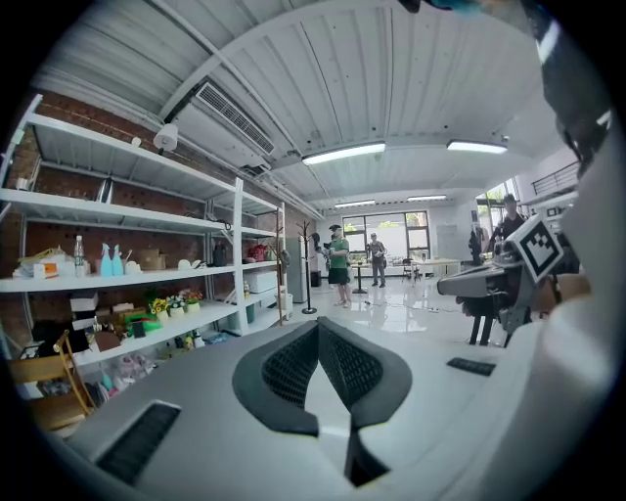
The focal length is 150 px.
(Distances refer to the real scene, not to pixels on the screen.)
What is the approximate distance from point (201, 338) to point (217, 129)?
237.0 centimetres

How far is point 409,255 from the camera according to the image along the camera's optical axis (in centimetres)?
533.2

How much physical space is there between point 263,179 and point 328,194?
1900 mm

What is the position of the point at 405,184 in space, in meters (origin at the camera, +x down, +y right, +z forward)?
(-1.788, 2.437, 3.441)

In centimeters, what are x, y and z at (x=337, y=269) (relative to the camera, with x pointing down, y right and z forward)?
(35.9, 42.2, 271.4)

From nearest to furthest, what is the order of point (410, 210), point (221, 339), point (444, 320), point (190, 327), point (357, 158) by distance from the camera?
1. point (190, 327)
2. point (221, 339)
3. point (444, 320)
4. point (357, 158)
5. point (410, 210)

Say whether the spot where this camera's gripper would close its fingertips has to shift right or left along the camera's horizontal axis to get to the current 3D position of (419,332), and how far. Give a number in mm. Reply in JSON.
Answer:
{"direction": "right", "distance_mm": 1373}

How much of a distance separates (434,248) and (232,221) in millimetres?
6513

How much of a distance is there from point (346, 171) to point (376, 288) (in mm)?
3234

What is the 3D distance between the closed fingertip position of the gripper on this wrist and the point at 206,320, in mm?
1427

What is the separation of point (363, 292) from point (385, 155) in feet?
10.36

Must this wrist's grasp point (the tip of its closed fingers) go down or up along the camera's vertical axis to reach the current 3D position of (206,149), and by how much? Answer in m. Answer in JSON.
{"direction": "up", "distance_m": 1.377}

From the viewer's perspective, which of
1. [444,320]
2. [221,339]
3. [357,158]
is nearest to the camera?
[221,339]

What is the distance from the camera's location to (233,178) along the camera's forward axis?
6.816ft

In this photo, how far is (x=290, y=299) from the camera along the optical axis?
2471 mm

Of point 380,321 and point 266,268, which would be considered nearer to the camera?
point 380,321

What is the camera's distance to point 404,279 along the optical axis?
4.76 m

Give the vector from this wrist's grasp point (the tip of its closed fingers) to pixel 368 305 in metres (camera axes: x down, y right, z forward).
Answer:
(1.068, 1.061, 2.675)

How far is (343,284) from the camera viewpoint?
271.0 centimetres

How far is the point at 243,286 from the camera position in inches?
64.19

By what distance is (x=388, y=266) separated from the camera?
17.950ft

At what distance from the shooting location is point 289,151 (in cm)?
173.3

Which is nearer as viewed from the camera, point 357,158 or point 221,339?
point 221,339

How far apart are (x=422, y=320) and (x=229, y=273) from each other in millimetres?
3026

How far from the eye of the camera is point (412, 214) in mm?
5279

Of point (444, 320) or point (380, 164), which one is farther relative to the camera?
point (380, 164)

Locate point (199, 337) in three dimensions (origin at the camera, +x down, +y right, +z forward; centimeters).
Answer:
(79.9, -106.9, 103.4)
